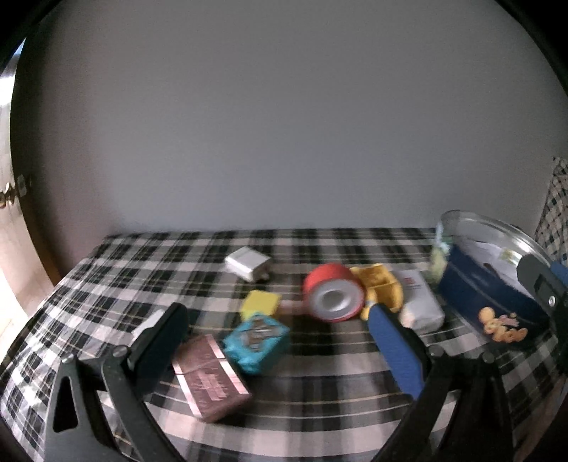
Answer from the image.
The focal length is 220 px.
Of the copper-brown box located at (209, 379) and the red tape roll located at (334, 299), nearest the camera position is the copper-brown box.
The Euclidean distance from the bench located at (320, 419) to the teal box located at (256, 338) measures 82 mm.
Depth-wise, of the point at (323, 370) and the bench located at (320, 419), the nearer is the bench located at (320, 419).
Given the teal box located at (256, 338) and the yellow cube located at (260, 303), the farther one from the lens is the yellow cube.
